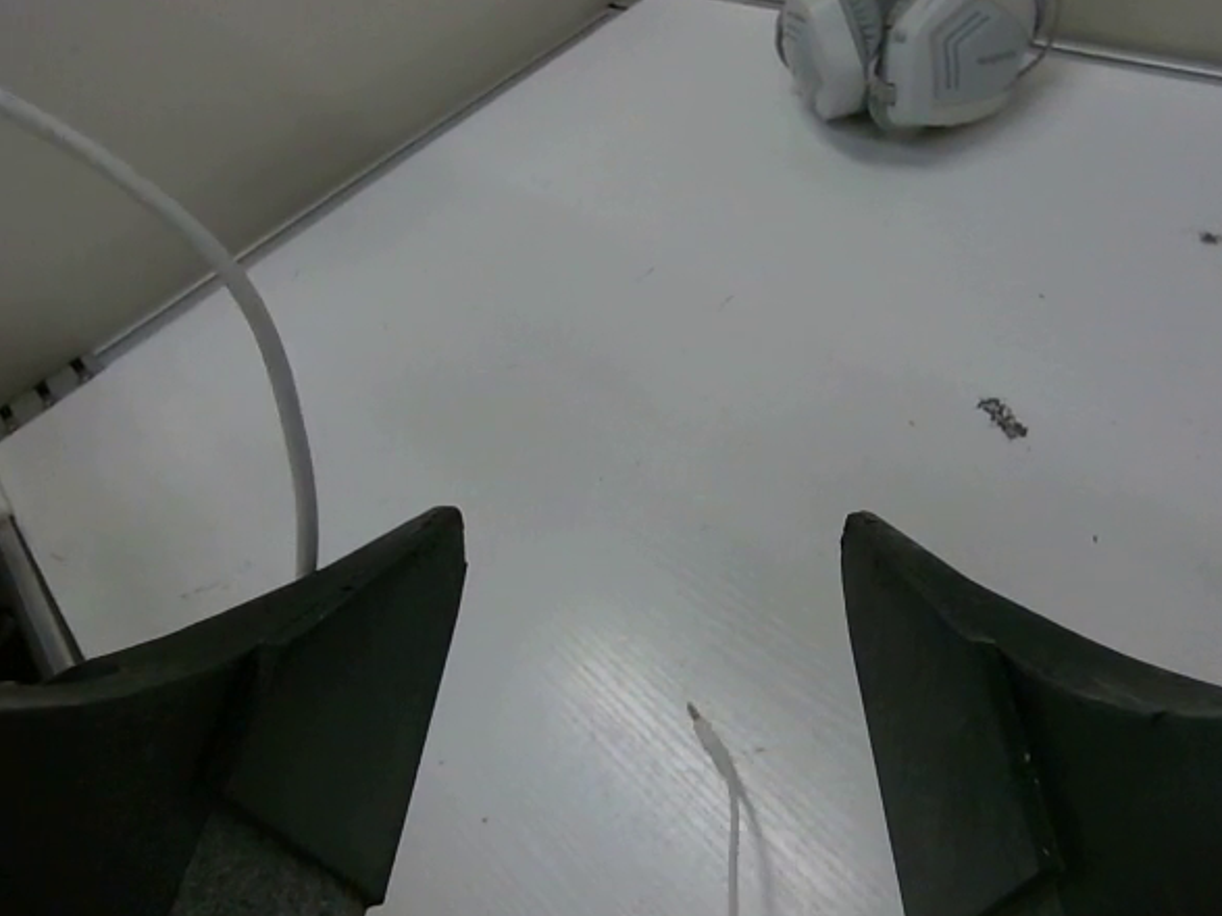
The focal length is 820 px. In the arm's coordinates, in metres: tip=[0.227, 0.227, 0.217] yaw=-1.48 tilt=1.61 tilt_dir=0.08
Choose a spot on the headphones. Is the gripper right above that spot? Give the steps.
Headphones: pixel (923, 40)
Spot straight below the gripper: (798, 845)
Error right in the image ≈ 0.124 m
Error up in the image ≈ 0.410 m
Image right, in the arm's axes = (cos(yaw), sin(yaw)) = (cos(-1.48), sin(-1.48)) = (0.091, -0.996)
Image up, in the arm's axes = (-sin(yaw), cos(yaw)) = (0.996, 0.091)
Move = error right × image right + error up × image up = 0.124 × (0.091, -0.996) + 0.410 × (0.996, 0.091) = (0.420, -0.086) m
New position = tip + move = (0.227, 0.227) + (0.420, -0.086) = (0.647, 0.141) m
Distance to move = √(0.420² + (-0.086)²) = 0.429 m
Lined up (within 0.02 m)? 0.429 ≥ 0.02, so no
